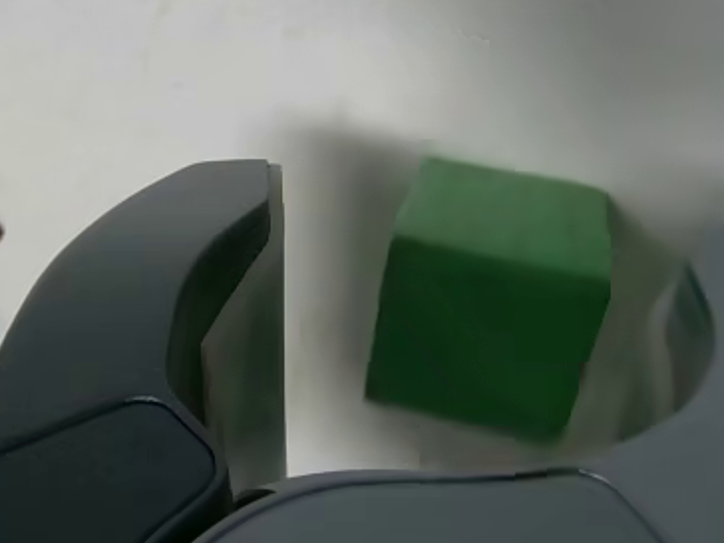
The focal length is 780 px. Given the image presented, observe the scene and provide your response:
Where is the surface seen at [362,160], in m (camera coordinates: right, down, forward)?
(0.000, -0.025, 0.173)

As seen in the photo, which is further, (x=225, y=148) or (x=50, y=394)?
(x=225, y=148)

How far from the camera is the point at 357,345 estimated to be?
0.658ft

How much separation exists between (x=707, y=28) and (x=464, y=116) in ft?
0.148

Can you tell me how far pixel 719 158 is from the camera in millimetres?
158

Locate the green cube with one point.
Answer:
(492,297)

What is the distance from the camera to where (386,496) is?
66mm

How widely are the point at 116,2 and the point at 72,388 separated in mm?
119

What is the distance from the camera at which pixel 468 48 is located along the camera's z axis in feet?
0.516

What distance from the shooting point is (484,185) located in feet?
0.506

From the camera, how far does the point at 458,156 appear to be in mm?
168

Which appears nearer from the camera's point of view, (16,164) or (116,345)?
(116,345)

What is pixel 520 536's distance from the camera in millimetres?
63

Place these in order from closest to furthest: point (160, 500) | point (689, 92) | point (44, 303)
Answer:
point (160, 500), point (44, 303), point (689, 92)

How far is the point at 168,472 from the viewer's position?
0.227 feet

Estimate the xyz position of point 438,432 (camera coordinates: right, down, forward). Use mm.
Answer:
(19, 41, 205)

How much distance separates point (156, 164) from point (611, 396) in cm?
12.0

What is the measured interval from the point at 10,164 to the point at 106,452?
151 millimetres
